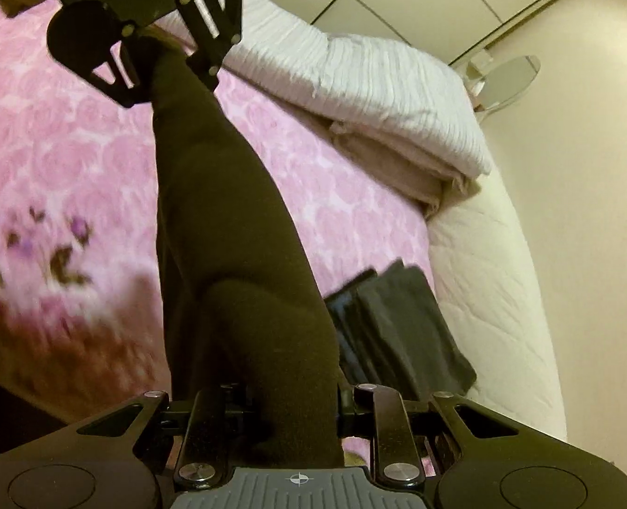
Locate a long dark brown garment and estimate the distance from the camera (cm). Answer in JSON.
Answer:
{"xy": [229, 268], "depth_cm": 11.4}

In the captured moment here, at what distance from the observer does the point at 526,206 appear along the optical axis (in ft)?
3.634

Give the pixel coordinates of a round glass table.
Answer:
(504, 82)

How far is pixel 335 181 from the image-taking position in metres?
0.894

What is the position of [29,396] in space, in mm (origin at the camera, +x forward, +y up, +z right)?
(264, -153, -326)

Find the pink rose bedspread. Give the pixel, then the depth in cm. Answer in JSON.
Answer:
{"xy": [43, 152], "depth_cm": 41.0}

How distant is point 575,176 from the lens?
97.2 centimetres

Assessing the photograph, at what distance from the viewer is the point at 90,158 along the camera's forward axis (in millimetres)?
466

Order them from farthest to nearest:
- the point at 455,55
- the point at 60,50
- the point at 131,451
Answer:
the point at 455,55, the point at 60,50, the point at 131,451

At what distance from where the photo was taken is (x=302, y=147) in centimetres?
87.9

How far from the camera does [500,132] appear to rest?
1432 mm

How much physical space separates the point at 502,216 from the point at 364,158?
47.7 cm

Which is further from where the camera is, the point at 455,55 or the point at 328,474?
the point at 455,55

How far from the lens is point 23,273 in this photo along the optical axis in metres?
0.327

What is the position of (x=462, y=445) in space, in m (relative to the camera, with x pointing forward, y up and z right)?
(0.061, -0.041, 0.034)

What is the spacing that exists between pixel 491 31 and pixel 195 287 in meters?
2.577

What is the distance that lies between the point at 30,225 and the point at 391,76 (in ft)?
3.380

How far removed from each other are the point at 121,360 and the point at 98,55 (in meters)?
0.348

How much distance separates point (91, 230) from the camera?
41.7 centimetres

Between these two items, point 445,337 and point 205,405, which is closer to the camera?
point 205,405
